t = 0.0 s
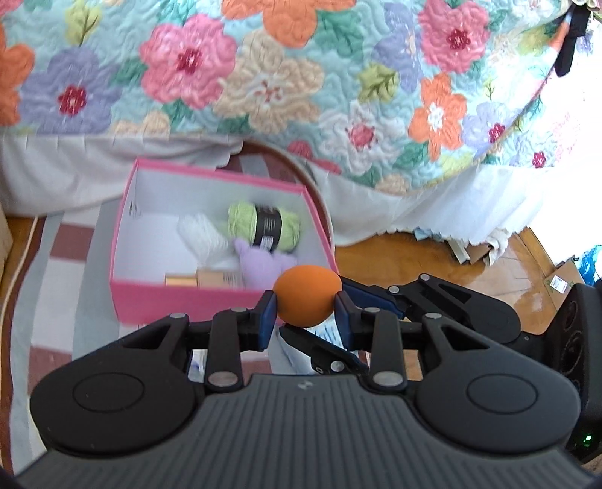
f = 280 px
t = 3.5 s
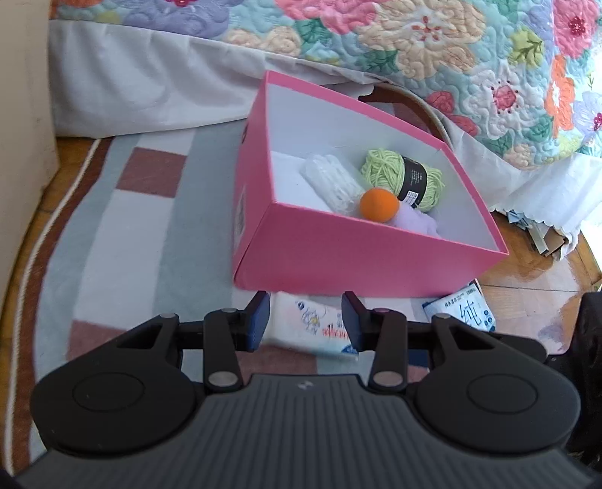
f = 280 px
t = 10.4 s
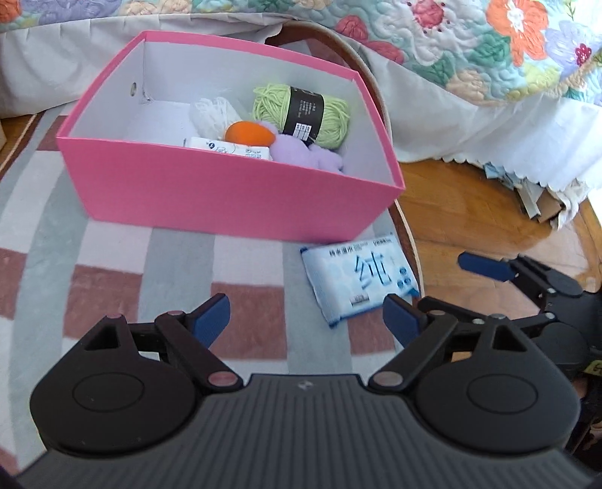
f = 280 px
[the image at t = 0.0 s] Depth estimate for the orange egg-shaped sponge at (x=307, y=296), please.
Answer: Estimated at 14.5 centimeters.
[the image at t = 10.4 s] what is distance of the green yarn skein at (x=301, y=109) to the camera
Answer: Roughly 30.4 centimeters from the viewpoint.
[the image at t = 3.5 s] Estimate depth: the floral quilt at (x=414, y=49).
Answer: That's 29.4 centimeters.
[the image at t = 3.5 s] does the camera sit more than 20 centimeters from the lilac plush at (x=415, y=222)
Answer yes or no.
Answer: Yes
